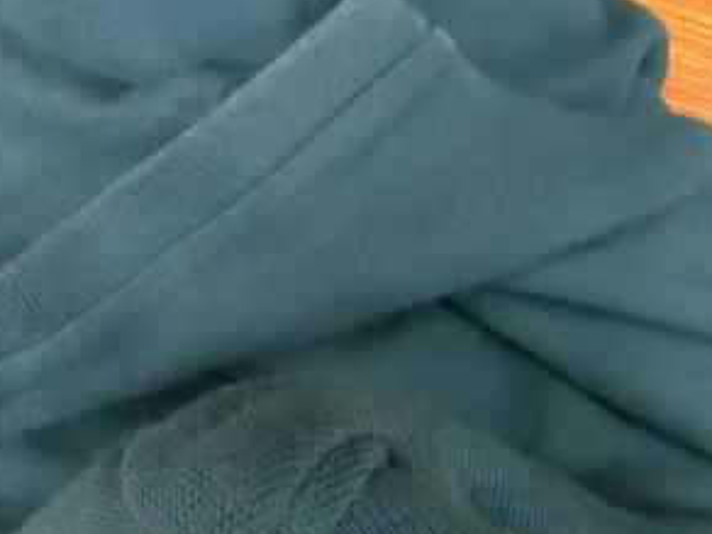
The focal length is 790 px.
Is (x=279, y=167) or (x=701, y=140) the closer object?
(x=279, y=167)

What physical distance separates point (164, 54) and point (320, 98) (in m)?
0.038

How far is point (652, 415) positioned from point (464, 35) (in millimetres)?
121

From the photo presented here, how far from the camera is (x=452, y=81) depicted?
197 mm

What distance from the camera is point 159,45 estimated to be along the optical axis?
0.180 metres

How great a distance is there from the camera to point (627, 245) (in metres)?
0.222

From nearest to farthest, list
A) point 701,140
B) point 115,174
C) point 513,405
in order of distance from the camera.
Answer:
point 115,174, point 701,140, point 513,405

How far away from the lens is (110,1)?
17.7cm

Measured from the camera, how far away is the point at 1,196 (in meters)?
0.174

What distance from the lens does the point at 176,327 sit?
178 mm

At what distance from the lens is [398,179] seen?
194 millimetres

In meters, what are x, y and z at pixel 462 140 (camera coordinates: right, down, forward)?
(0.025, -0.031, 0.200)

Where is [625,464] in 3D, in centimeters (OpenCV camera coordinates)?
(7.9, 5.9, 25.3)

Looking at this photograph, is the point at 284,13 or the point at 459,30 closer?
the point at 284,13

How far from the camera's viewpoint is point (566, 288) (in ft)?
0.723

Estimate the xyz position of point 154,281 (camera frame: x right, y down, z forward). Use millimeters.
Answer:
(-45, 3, 173)

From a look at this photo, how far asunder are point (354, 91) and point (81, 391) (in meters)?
0.093

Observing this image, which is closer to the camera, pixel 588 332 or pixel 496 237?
pixel 496 237

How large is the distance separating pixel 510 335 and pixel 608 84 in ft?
0.234

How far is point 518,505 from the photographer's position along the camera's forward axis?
0.176 meters

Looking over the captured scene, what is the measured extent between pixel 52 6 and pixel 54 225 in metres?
0.051

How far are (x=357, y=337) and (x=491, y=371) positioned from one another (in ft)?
0.147

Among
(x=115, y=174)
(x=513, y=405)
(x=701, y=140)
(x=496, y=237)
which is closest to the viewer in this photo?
(x=115, y=174)
